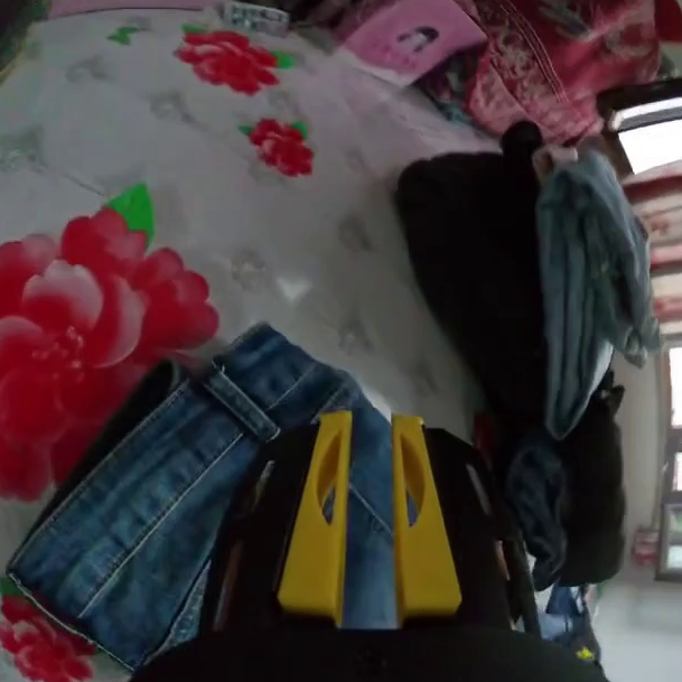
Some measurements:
**What is the depth value of pixel <337, 319>?
[a] 0.309 m
[b] 0.066 m
[c] 0.142 m**
[a] 0.309 m

**Give me the depth of pixel <349, 295>.
[a] 0.326 m
[b] 0.691 m**
[a] 0.326 m

**Which of these two is further from the camera: pixel <450, 389>, pixel <562, 158>?
[a] pixel <450, 389>
[b] pixel <562, 158>**
[a] pixel <450, 389>

**Is pixel <110, 383> less than 0.4 m out from the lens?
[a] Yes
[b] No**
[a] Yes

**What's the as-the-crow-flies distance from pixel <349, 295> to pixel <337, 319>?
[a] 0.034 m
[b] 0.018 m
[c] 0.063 m**
[a] 0.034 m

**Hey, which is nearer the camera, pixel <469, 217> or pixel <634, 570>?
[a] pixel <634, 570>
[b] pixel <469, 217>**
[b] pixel <469, 217>

**How far is it from pixel <634, 570> over to pixel <450, 389>?
[a] 1.137 m
[b] 2.379 m**
[b] 2.379 m

